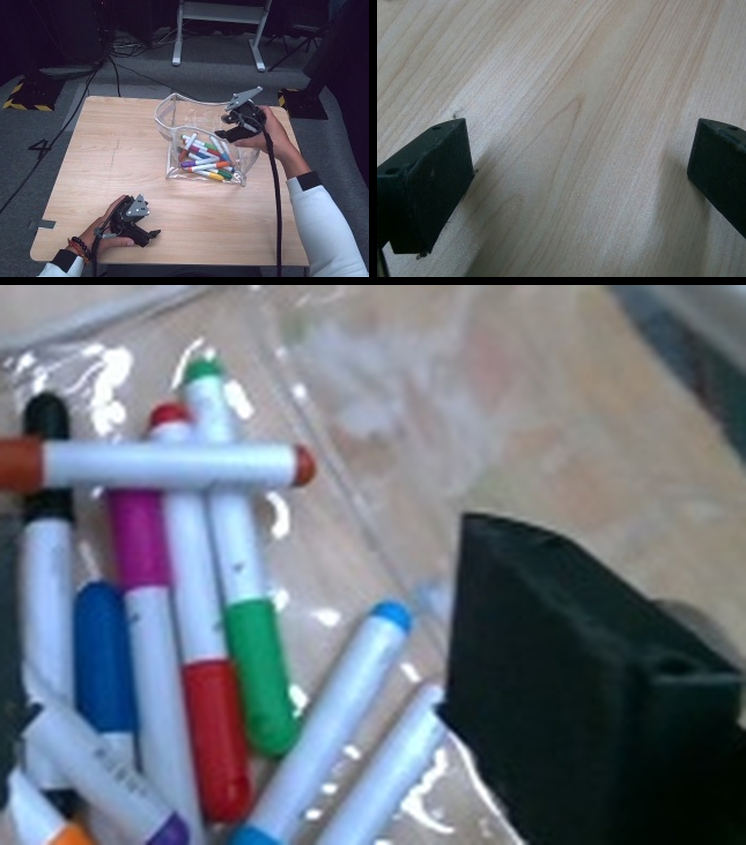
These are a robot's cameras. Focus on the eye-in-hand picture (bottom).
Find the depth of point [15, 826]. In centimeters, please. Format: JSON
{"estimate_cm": 24}

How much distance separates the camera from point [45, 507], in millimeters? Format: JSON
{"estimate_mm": 275}

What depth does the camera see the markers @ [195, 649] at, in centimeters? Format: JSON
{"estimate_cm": 28}

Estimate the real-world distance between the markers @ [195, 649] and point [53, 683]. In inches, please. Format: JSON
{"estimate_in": 2}

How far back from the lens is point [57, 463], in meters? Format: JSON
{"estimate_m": 0.27}

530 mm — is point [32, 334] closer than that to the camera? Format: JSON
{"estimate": true}

